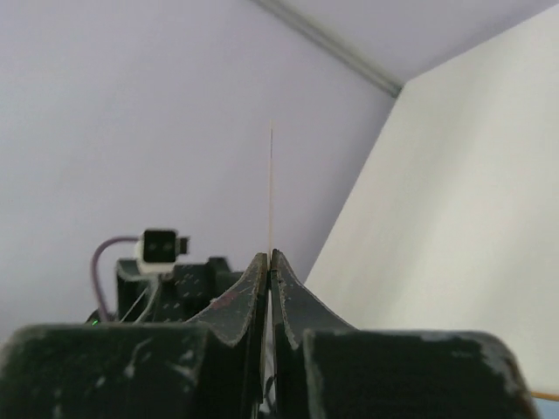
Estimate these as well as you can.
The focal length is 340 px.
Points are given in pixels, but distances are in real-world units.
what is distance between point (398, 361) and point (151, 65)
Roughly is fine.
85 centimeters.

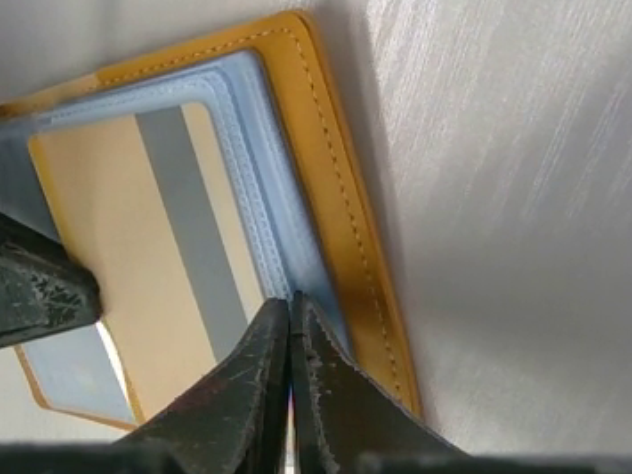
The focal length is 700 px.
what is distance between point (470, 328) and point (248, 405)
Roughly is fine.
6 centimeters.

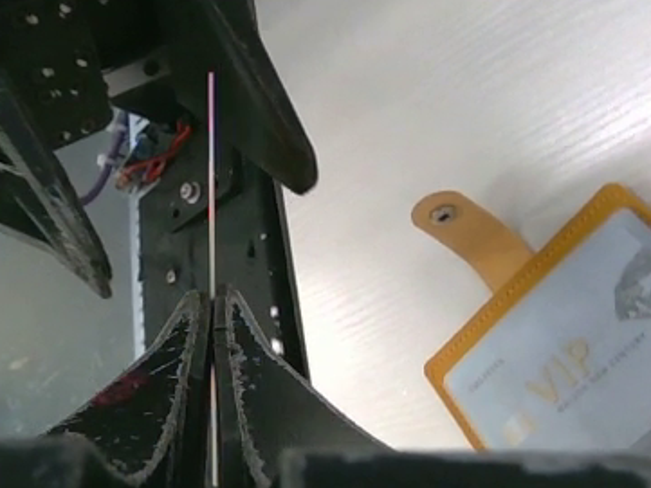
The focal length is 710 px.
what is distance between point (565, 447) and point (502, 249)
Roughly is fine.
8 centimeters.

